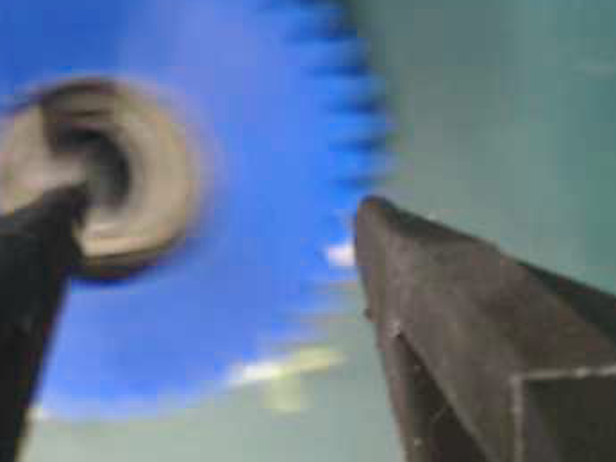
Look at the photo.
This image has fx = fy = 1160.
**Now determine: the spot at (177, 436) or the large gear at (215, 56), which is farther from the camera?**
spot at (177, 436)

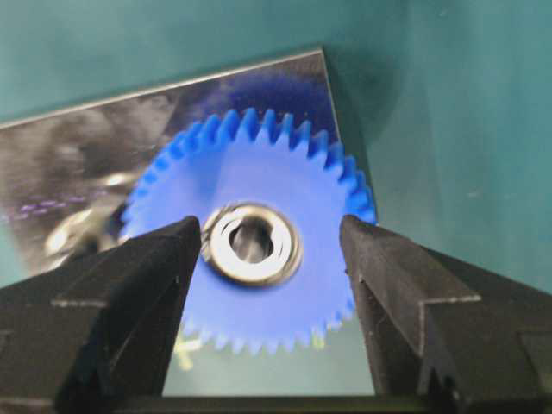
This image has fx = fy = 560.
**Now determine: the spot at (228, 97) or the shaft at (251, 244), which is farther from the camera?**
spot at (228, 97)

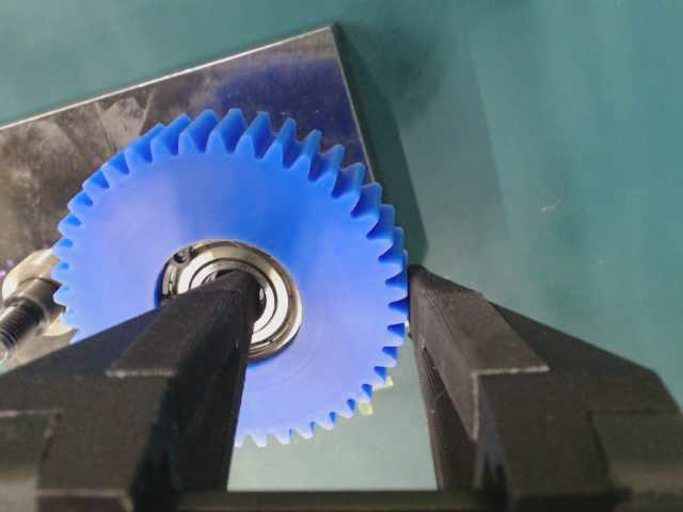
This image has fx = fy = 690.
**Now determine: the spot at (42, 127) or the bearing hub at (280, 303), which is farther from the camera?**
spot at (42, 127)

